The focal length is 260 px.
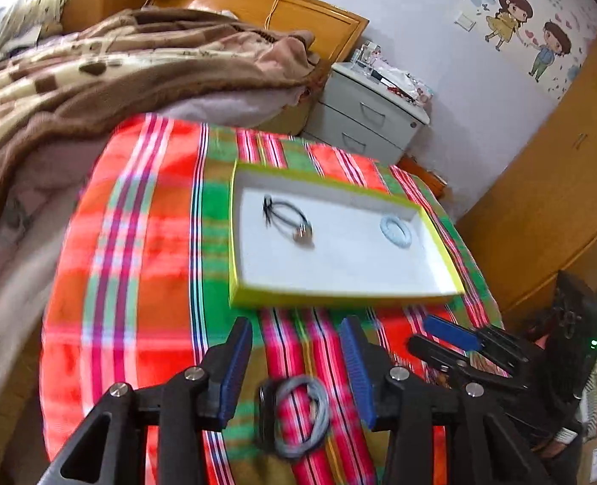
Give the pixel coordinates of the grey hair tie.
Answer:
[301, 416]

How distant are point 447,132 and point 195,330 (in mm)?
1464

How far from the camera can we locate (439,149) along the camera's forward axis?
3.994 feet

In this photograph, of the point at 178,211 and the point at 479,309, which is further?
the point at 479,309

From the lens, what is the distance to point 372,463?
14.7 cm

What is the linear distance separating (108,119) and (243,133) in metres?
0.233

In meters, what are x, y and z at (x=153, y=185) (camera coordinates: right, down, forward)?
(-0.145, -0.059, 0.230)

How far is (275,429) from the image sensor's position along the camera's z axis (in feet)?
0.448

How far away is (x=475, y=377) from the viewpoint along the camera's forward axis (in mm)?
128

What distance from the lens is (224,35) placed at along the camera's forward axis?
77.9cm

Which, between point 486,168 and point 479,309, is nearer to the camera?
point 479,309

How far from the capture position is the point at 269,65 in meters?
0.694

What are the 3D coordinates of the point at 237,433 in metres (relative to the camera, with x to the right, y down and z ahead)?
(-0.040, 0.126, 0.136)

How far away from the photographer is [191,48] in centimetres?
70.5

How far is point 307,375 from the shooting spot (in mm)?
183

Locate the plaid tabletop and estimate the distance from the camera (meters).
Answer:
[150,303], 0.166 meters

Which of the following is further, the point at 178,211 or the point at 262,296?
the point at 178,211

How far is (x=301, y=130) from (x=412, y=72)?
2.357 feet

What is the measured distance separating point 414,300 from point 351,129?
827 mm

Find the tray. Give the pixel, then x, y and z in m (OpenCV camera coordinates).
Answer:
(341,295), at (0.034, 0.042, 0.202)
